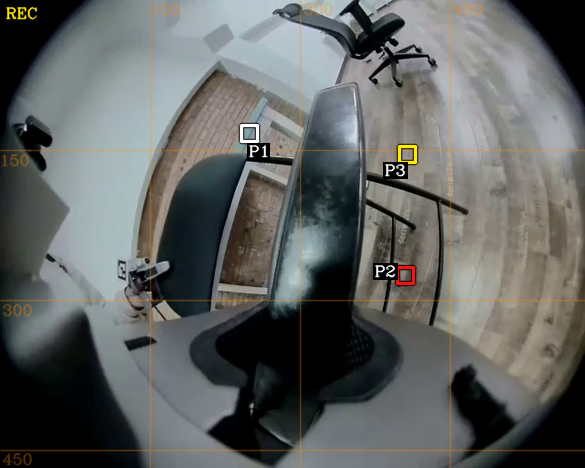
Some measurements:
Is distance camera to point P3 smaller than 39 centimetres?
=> No.
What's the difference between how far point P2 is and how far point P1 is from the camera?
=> 7.8 centimetres.
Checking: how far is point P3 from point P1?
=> 86.1 centimetres.
